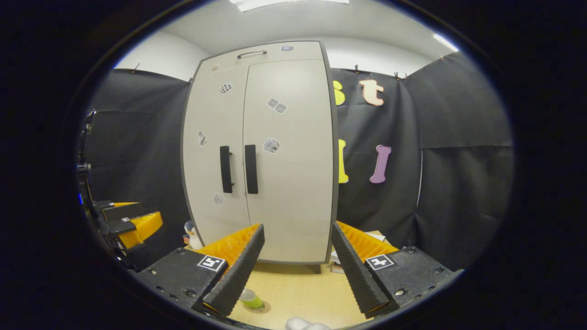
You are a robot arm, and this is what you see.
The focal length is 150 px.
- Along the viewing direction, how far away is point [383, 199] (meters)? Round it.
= 0.92
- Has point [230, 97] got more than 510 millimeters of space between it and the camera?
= no
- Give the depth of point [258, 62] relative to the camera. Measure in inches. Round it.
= 14
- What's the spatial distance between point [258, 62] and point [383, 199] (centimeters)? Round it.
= 118
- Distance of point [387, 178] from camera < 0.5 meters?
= no
